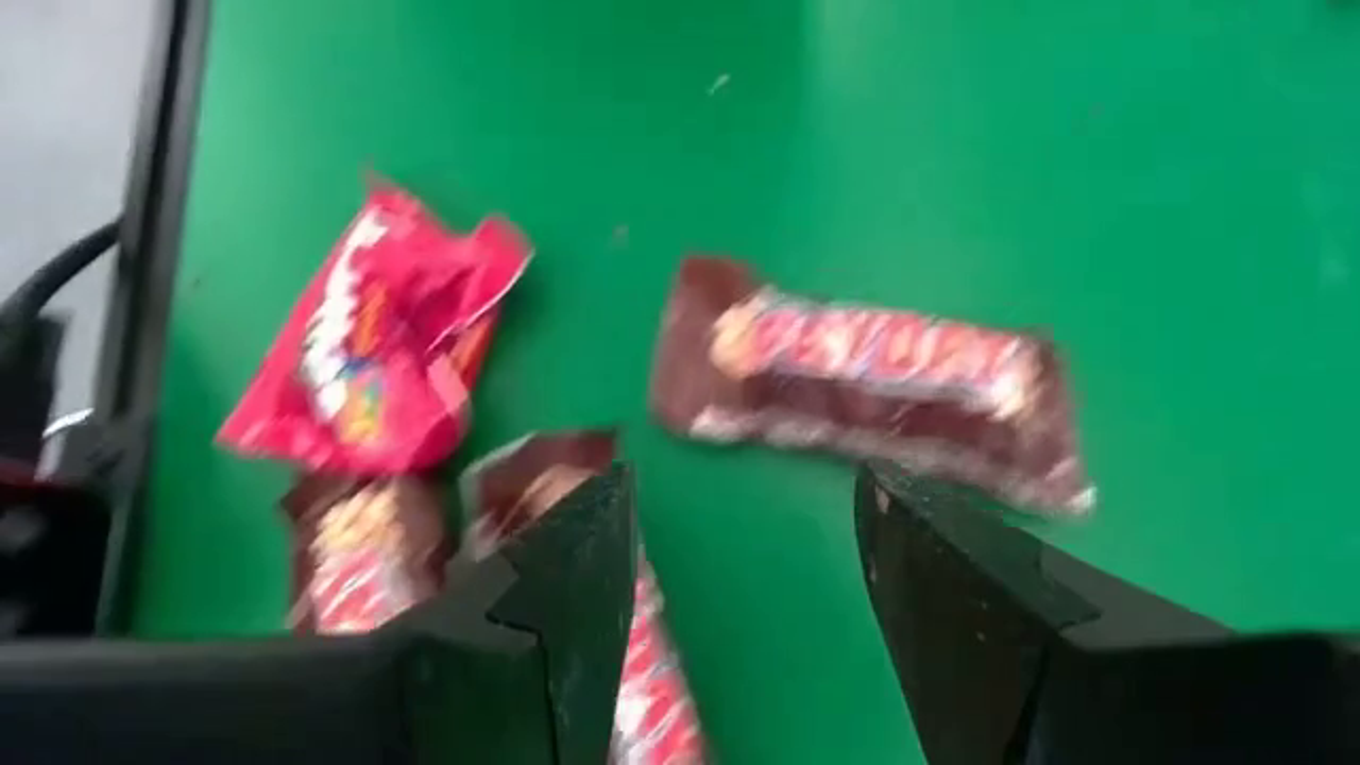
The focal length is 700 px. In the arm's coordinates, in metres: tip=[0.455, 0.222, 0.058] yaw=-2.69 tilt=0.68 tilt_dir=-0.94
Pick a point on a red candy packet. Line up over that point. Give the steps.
Red candy packet: pixel (351, 406)
Going straight down, the gripper lands at: (754, 530)
Offset right in the picture ~ -0.088 m
Offset up in the picture ~ 0.025 m
Picture right, in the arm's axes = (cos(yaw), sin(yaw)) = (cos(-2.69), sin(-2.69)) = (-0.900, -0.436)
Picture up, in the arm's axes = (-sin(yaw), cos(yaw)) = (0.436, -0.900)
Move = offset right * picture right + offset up * picture up = -0.088 * (-0.900, -0.436) + 0.025 * (0.436, -0.900) = (0.090, 0.016) m
Goal = tip + move = (0.455, 0.222) + (0.090, 0.016) = (0.545, 0.238) m
Distance to move = sqrt(0.090**2 + 0.016**2) = 0.091 m
Lined up to begin with (within 0.02 m)? 0.091 >= 0.02, so no
